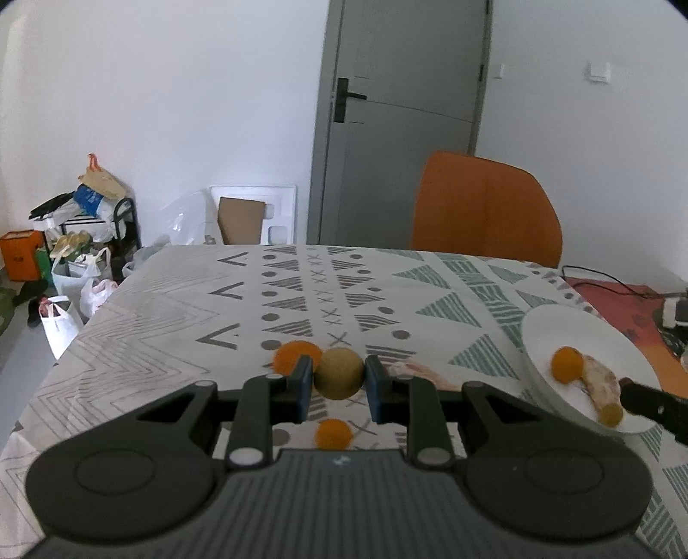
**Question:** Compute the depth of the grey door located at x=400, y=128 in camera coordinates.
(A) 211.7cm
(B) 148.1cm
**Answer:** B

**Question:** Give me the direct distance from the tan kiwi located at x=339, y=373 to the grey door located at x=400, y=128.
(A) 75.9cm
(B) 162.5cm
(C) 744.5cm
(D) 347.8cm
**Answer:** B

**Question:** how far is it the point at x=371, y=269 to the point at x=575, y=254
(A) 65.8cm
(B) 95.2cm
(C) 137.7cm
**Answer:** B

**Question:** Which has the lower depth value, the orange chair located at x=486, y=205 or the desk located at x=171, y=310?
(A) the desk
(B) the orange chair
**Answer:** A

**Question:** Is the tan kiwi located at x=339, y=373 nearer to the camera than the cloth located at x=247, y=360, or the other way round?
(A) the cloth
(B) the tan kiwi
**Answer:** B

**Question:** Tell me the distance between the camera and the point at x=278, y=434.
(A) 34.8cm
(B) 20.9cm
**Answer:** B

**Question:** How much deeper does the point at x=298, y=229 sit in the image than the point at x=570, y=302?
(A) 128.8cm
(B) 33.1cm
(C) 65.3cm
**Answer:** A

